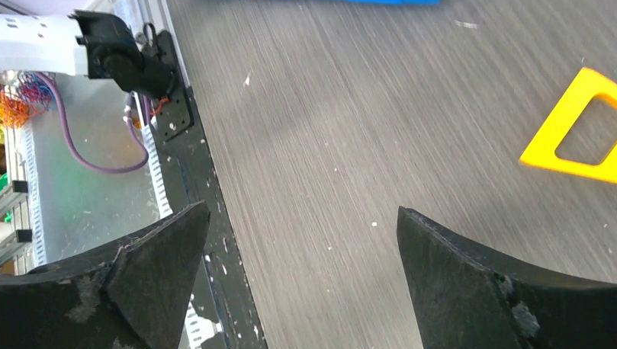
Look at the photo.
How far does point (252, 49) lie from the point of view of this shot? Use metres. 0.491 metres
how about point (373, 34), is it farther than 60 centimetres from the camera No
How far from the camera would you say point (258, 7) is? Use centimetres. 49.6 centimetres
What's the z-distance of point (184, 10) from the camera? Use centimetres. 57.3 centimetres
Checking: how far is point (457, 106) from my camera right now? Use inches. 13.8 inches
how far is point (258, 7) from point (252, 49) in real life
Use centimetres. 6.6 centimetres
